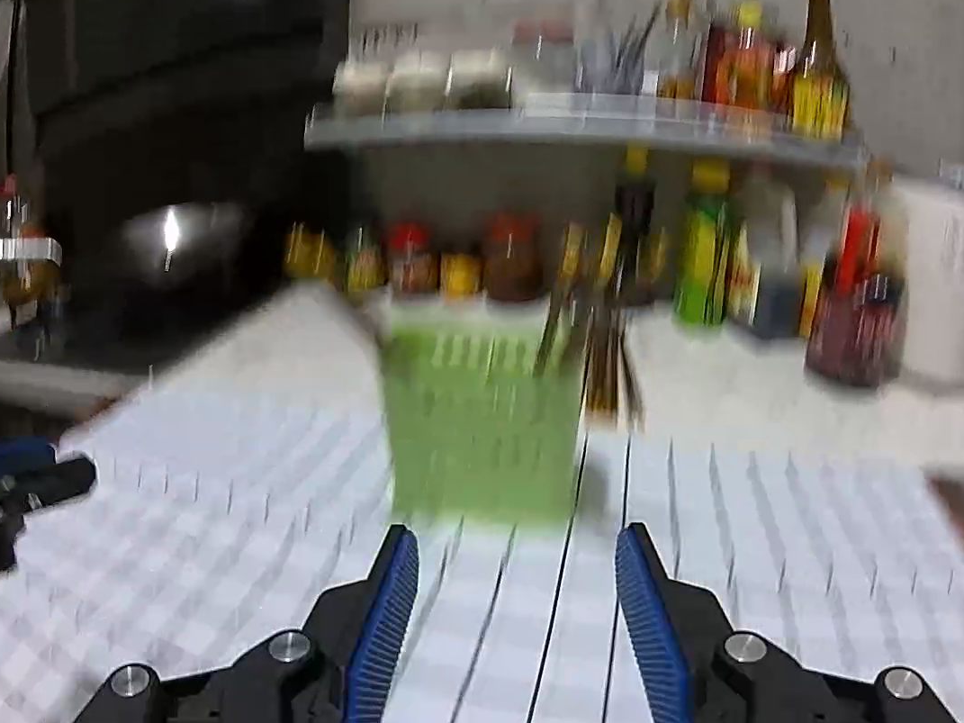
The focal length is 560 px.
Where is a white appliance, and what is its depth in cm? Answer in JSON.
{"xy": [954, 232], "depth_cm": 51.9}
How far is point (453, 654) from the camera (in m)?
0.30
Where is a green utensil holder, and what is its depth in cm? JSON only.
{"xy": [484, 435], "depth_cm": 36.9}
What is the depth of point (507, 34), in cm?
71.2
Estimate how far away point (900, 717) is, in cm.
5.4
